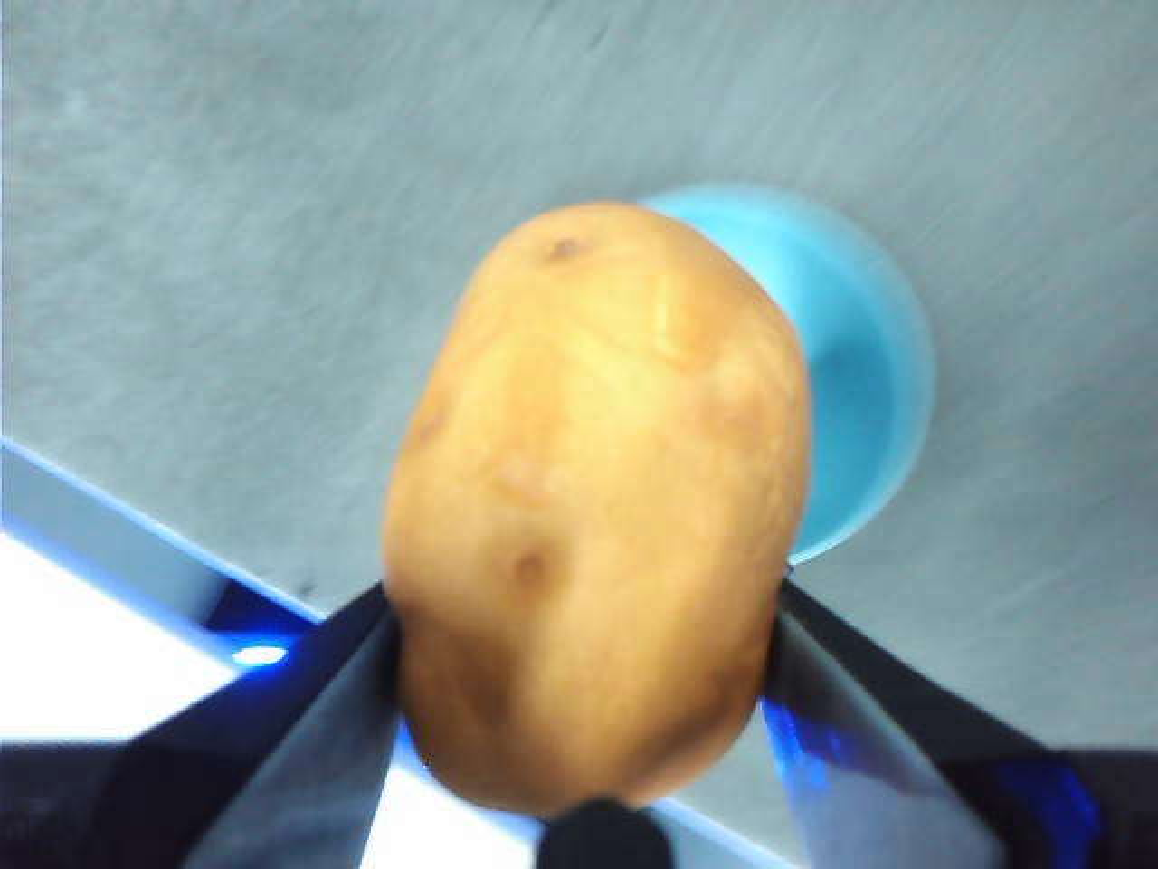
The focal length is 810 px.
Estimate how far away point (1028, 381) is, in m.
0.292
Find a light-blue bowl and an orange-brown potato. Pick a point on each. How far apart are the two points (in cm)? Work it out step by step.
Light-blue bowl: pixel (851, 390), depth ≈ 26.4 cm
Orange-brown potato: pixel (596, 496), depth ≈ 9.3 cm
Difference in the image plane ≈ 8.6 cm
Depth difference = 26.4 − 9.3 = 17.1 cm
Total distance = √(difference in the image plane² + depth difference²) = √(8.6² + 17.1²) = 19.1 cm
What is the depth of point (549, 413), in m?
0.096
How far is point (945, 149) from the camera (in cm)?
30.9
